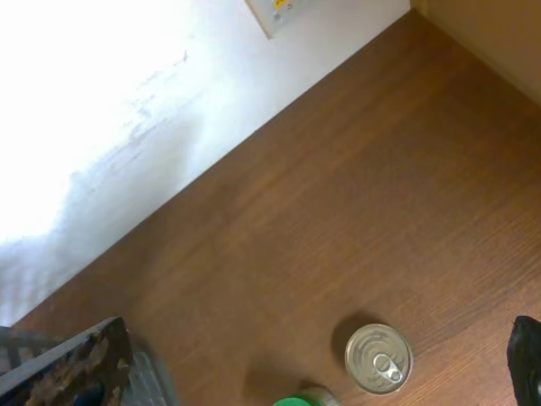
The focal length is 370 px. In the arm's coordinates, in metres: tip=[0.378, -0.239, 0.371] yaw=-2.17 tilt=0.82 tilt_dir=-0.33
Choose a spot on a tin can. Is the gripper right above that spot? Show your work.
Tin can: pixel (379, 356)
Spot straight below the gripper: (410, 338)
Gap right in the picture ≈ -0.035 m
Gap up in the picture ≈ -0.020 m
Picture right, in the arm's axes = (cos(yaw), sin(yaw)) = (cos(-2.17), sin(-2.17)) = (-0.564, -0.826)
Picture up, in the arm's axes = (-sin(yaw), cos(yaw)) = (0.826, -0.564)
Move = gap right × picture right + gap up × picture up = -0.035 × (-0.564, -0.826) + (-0.020) × (0.826, -0.564) = (0.003, 0.040) m
Target = tip + move = (0.378, -0.239) + (0.003, 0.040) = (0.381, -0.199) m
Distance to move = √(0.003² + 0.040²) = 0.040 m
Lined up (within 0.02 m)? 0.040 ≥ 0.02, so no
